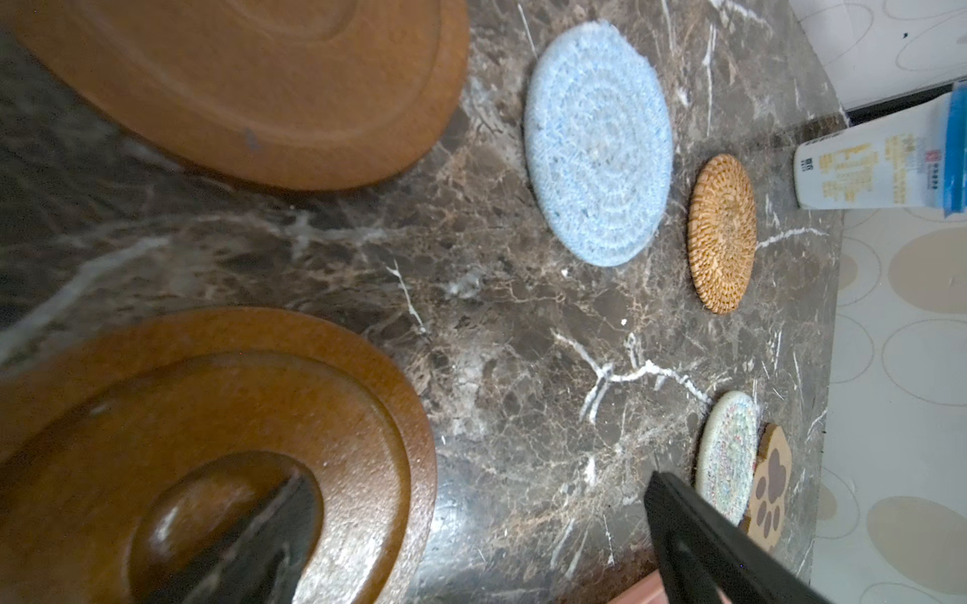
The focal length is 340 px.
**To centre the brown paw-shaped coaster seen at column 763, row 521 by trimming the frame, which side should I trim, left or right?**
left

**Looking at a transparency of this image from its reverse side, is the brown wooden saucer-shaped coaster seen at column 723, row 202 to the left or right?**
left

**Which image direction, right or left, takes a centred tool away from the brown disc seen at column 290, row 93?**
right

